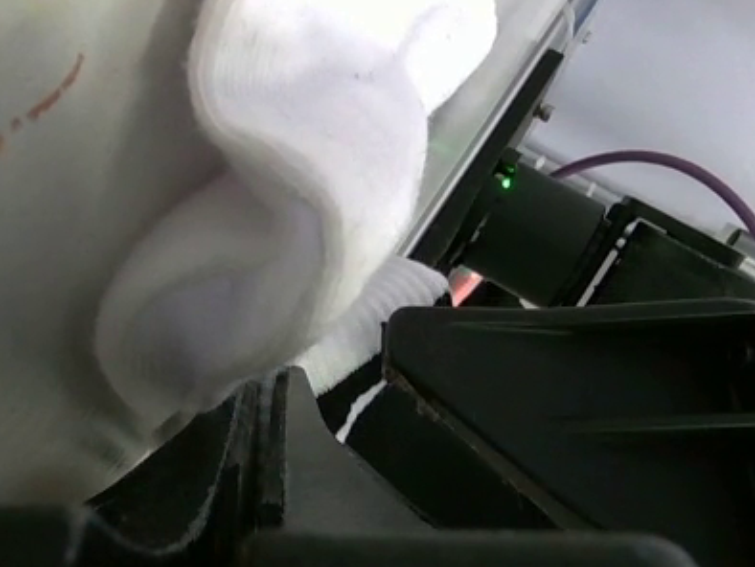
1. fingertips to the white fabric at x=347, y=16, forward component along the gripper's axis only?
around 1.0 centimetres
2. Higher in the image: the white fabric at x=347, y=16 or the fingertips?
the white fabric at x=347, y=16
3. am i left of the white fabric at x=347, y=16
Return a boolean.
true
